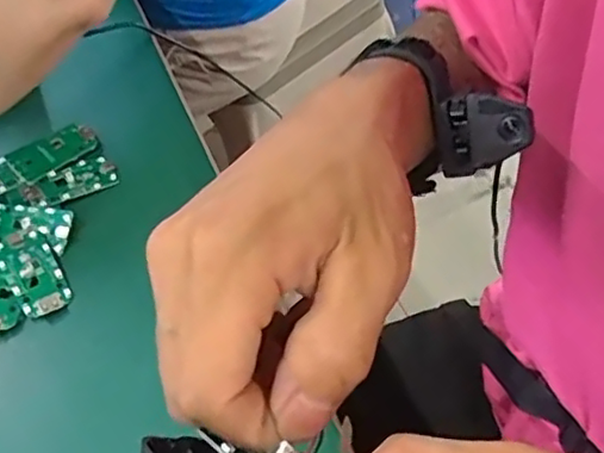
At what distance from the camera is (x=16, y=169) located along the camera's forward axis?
1.634 feet

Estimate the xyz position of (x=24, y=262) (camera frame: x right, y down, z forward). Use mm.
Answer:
(-178, 23, 448)

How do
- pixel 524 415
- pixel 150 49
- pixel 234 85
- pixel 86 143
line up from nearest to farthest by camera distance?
pixel 524 415 → pixel 86 143 → pixel 150 49 → pixel 234 85

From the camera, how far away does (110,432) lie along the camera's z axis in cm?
38.9

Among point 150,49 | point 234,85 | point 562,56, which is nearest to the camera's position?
point 562,56

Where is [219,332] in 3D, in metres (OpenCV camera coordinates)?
(-0.022, 0.028, 0.182)

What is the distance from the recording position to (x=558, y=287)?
0.38 meters

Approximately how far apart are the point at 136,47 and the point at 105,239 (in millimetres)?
210

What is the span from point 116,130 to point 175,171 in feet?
0.21

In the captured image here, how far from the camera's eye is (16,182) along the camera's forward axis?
0.49m

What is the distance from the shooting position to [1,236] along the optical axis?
0.46 m

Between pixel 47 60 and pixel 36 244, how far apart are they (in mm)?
122

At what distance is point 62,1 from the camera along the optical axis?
0.45 meters

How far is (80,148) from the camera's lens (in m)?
0.52

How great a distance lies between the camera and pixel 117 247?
1.535 feet

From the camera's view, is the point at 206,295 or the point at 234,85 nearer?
the point at 206,295

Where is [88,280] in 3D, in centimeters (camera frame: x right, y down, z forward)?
(-13.7, 3.5, 44.6)

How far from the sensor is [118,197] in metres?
0.49

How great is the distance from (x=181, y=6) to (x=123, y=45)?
7.33 inches

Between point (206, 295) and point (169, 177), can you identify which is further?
point (169, 177)

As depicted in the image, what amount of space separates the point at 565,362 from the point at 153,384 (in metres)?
0.25

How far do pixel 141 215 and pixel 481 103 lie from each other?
0.900ft
